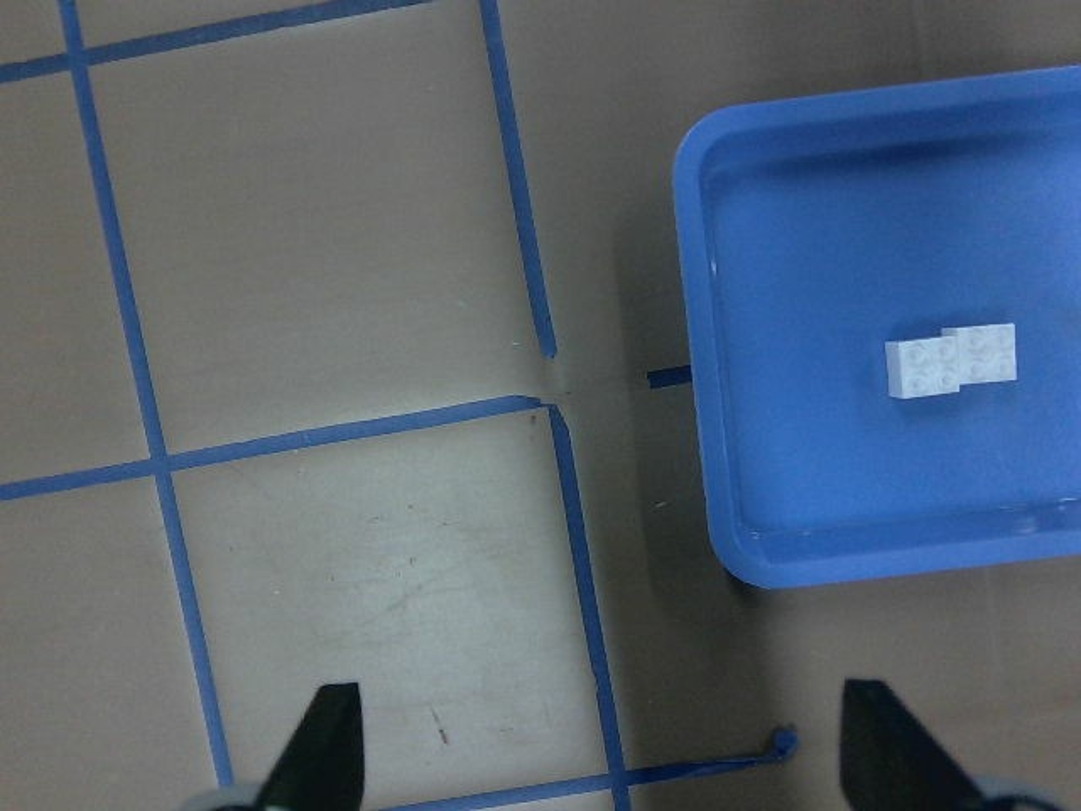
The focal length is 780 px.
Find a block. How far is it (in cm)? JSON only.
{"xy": [921, 367], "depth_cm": 44.1}
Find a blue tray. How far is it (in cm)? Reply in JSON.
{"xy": [850, 223], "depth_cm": 45.5}
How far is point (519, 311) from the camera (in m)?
0.465
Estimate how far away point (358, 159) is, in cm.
46.0
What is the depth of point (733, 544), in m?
0.439
